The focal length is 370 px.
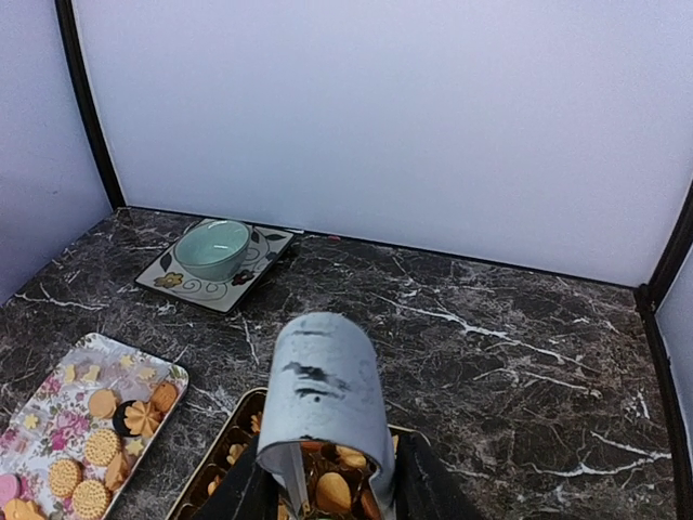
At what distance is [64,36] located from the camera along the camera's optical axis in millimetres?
574

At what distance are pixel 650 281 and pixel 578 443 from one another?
1.226 ft

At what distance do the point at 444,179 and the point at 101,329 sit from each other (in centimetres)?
57.5

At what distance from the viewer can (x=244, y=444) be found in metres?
0.318

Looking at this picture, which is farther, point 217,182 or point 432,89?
point 217,182

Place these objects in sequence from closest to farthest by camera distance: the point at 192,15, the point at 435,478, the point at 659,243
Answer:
the point at 435,478
the point at 659,243
the point at 192,15

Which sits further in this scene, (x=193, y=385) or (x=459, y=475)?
(x=193, y=385)

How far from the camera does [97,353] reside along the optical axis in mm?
431

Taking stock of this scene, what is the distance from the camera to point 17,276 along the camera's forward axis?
1.983 feet

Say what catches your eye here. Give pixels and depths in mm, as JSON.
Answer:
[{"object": "tin", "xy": [211, 460], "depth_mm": 279}]

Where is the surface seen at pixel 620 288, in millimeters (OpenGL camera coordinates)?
(464, -45, -481)

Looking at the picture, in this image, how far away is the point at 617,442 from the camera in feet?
0.960

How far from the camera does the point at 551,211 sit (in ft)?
1.634

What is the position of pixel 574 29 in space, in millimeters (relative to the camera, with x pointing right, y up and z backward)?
(304, 296, -342)

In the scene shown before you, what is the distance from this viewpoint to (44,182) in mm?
643

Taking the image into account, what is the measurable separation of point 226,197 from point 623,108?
0.707m

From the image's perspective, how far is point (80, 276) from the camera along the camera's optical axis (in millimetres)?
597

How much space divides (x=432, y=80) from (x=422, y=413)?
0.422m
